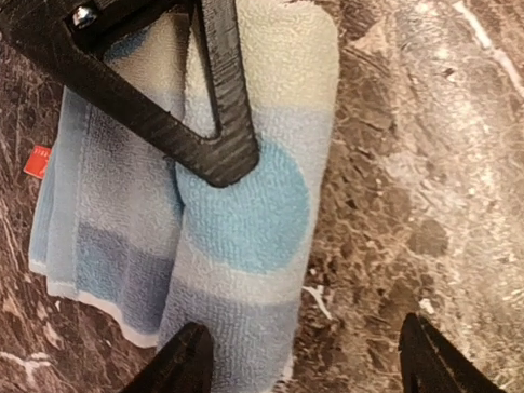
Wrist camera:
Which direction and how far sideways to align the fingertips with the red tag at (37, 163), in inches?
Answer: 5.5 in to the left
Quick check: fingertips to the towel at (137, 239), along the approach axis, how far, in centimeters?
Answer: 3.4 cm
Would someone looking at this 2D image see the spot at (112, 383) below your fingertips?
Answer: Yep
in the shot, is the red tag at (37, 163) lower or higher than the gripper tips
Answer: Higher
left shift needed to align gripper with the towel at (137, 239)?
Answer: Yep
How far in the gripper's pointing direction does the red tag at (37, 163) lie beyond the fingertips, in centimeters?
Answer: 7.9 cm
